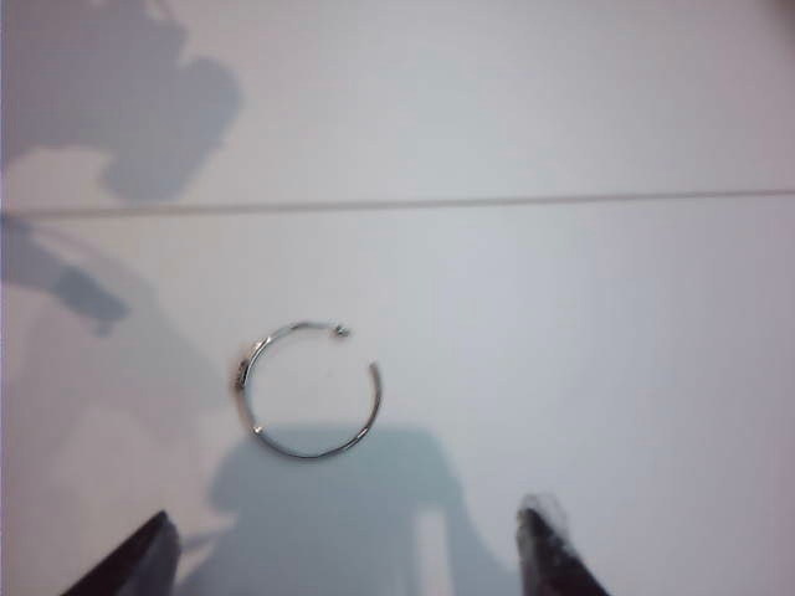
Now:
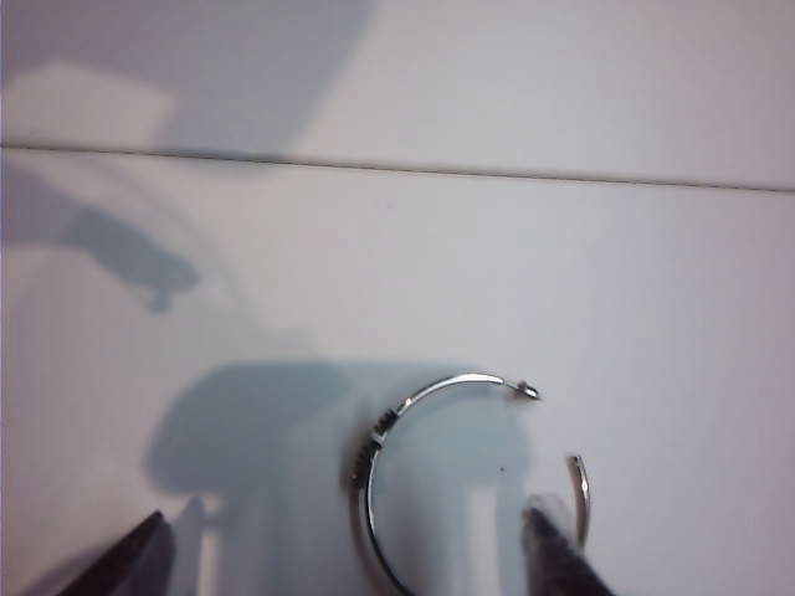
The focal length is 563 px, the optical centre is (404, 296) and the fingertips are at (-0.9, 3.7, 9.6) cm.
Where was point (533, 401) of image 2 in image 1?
[345, 336]
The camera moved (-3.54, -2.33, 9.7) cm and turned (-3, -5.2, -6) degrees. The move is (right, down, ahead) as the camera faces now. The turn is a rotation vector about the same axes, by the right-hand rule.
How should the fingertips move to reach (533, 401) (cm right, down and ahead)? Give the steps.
Match in image 1: (345, 336)
Lens distortion: small
With the camera's turn undone = (345, 336) rotated by (3, 5.2, 6) degrees = (394, 303)
Disparity in x = 394 - 533 = -139 px
Pixels from centre = 394 - 404 = -10 px
Depth = (focal length · move right - pixels from centre · move ahead) / disparity = (563 · (-3.54) - (-10) · 9.7) / (-139) = (-1993.02 - (-97)) / (-139) = -1896.02 / (-139) = 13.6 cm
Right of the camera = (x - centre x) · depth / focal length = (533 - 404) · 13.6 / 563 = 3.1 cm
Down from the camera = (y - centre y) · depth / focal length = (401 - 296) · 13.6 / 563 = 2.5 cm
From the fingertips = (right, down, depth) - fingertips = (3.1, 2.5, 13.6) - (-0.9, 3.7, 9.6) = (4.0, -1.2, 4.0) cm
Would the fingertips close on that exact spot? no
